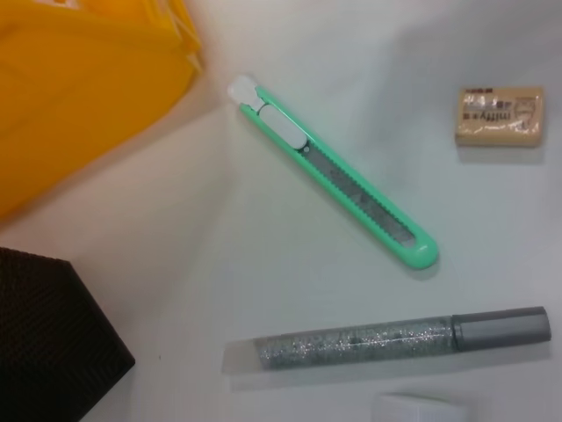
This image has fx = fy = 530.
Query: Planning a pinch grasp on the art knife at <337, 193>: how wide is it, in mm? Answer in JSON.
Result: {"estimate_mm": 15}
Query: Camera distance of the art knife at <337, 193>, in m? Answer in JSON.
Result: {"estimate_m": 0.236}
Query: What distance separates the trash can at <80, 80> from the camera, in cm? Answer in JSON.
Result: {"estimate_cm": 23.5}
